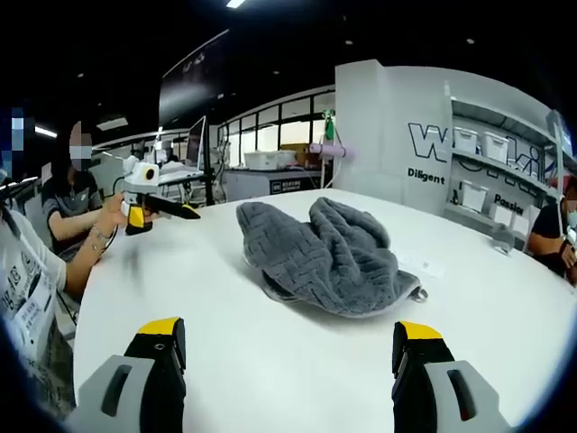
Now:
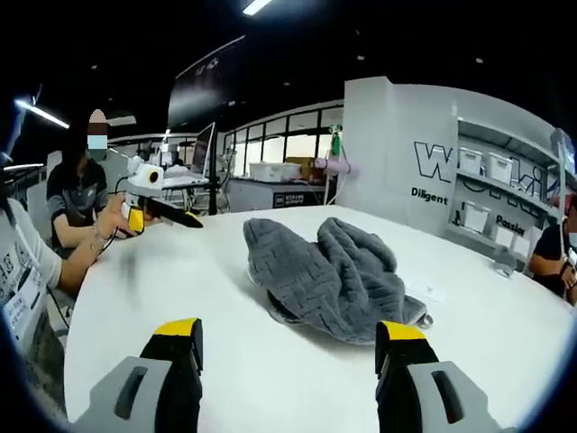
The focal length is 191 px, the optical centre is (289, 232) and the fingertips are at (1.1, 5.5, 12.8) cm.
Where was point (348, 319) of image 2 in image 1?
[339, 292]
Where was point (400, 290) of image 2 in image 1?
[392, 264]
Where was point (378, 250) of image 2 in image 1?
[370, 227]
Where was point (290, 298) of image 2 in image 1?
[283, 275]
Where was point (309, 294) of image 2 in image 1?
[301, 270]
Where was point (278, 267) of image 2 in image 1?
[270, 247]
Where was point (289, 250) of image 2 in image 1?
[280, 229]
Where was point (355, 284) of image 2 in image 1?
[346, 259]
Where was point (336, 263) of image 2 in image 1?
[327, 240]
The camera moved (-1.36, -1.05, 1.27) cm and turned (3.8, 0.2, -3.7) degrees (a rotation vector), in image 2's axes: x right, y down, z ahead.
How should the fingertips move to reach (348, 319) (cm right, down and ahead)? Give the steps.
Same point in image 1: (339, 292)
Lens distortion: too large to triangulate
Depth ≈ 19.8 cm
Right of the camera ≈ 6.9 cm
Down from the camera ≈ 10.2 cm
From the fingertips = (right, down, depth) − fingertips = (6.9, 10.2, 19.8) − (1.1, 5.5, 12.8) = (5.8, 4.7, 7.0) cm
If I closed now, would that point be between the fingertips? no
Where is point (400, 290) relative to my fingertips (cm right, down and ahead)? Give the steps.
Same point in image 1: (392, 264)
Lens distortion: too large to triangulate
Depth ≈ 21.9 cm
Right of the camera ≈ 15.1 cm
Down from the camera ≈ 8.0 cm
From the fingertips = (right, down, depth) − fingertips = (15.1, 8.0, 21.9) − (1.1, 5.5, 12.8) = (14.0, 2.5, 9.1) cm
If I closed now, would that point be between the fingertips? no
